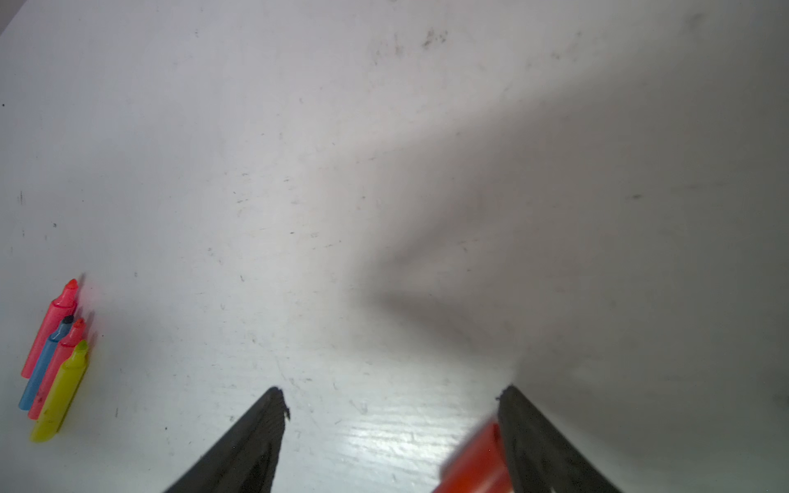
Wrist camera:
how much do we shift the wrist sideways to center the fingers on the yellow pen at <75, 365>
266 mm left
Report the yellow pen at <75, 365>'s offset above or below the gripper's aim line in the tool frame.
104 mm down
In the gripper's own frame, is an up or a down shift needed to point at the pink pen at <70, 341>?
down
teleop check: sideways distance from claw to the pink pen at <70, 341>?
270 mm left
